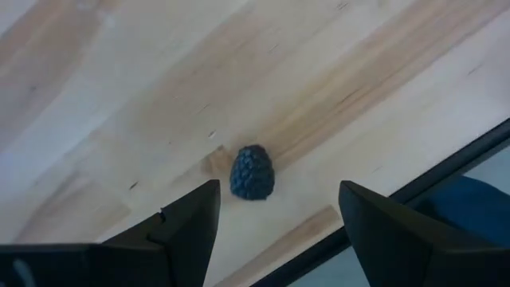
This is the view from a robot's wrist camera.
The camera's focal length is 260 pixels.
The small dark blue berry near (252, 172) is roughly 0.022m across.
